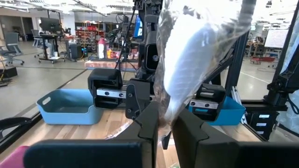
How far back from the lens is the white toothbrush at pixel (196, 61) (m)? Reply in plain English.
That's 0.06 m.
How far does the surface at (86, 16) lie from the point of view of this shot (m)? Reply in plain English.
It's 4.52 m away.
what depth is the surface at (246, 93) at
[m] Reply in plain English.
Its depth is about 2.81 m.
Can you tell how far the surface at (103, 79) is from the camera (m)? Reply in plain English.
Estimated at 0.20 m.
